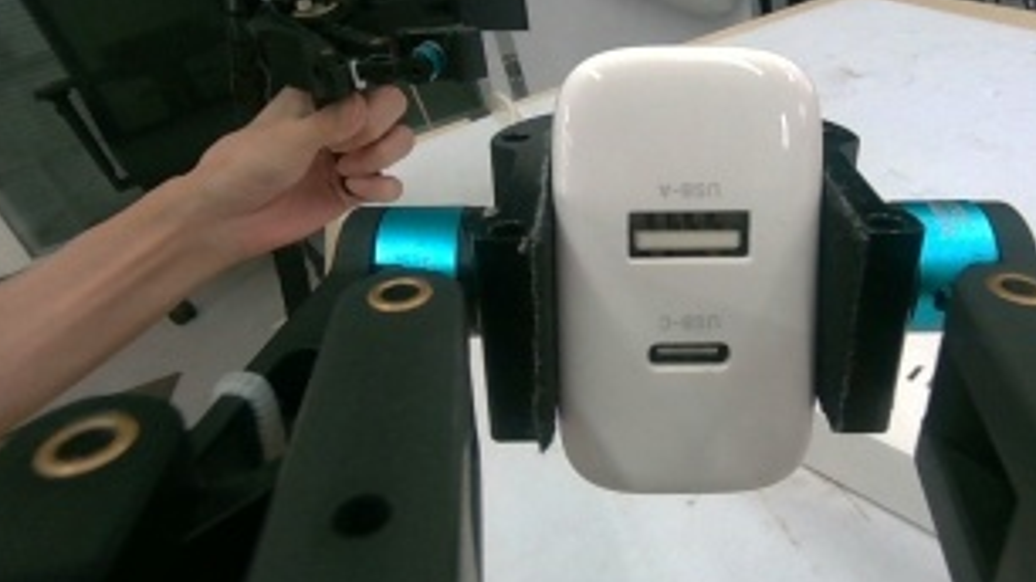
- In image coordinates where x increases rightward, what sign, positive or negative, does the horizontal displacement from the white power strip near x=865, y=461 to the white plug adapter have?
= negative
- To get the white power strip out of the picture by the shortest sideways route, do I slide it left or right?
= right
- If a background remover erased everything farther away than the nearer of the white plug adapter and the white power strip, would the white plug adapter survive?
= yes
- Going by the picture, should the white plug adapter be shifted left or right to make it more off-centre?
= right
